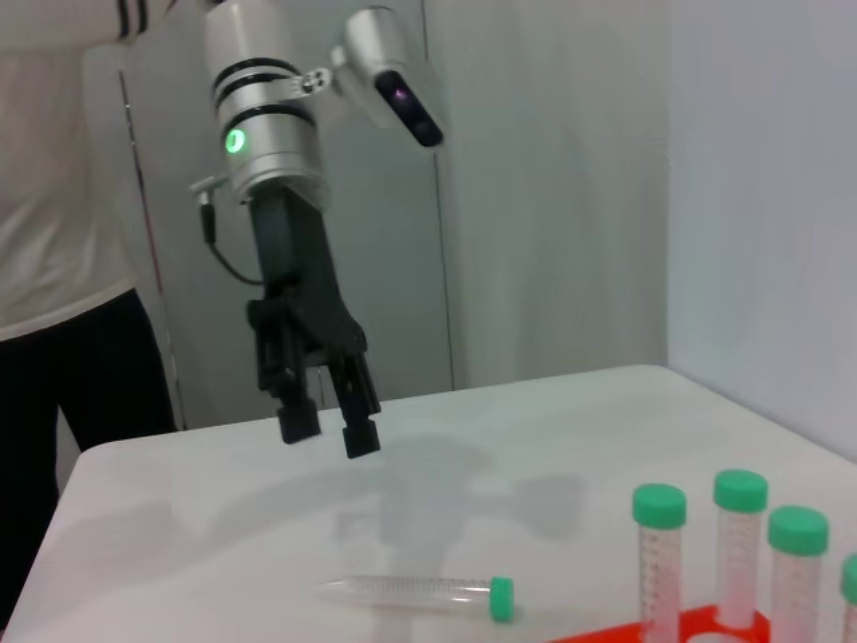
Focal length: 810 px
Looking at the picture, what's the actual width of the green cap located at (659, 503)?
Answer:
Just about 0.9 inches.
For this image, determine the depth of the green cap located at (659, 503).
Answer:
The depth is 13.5 inches.
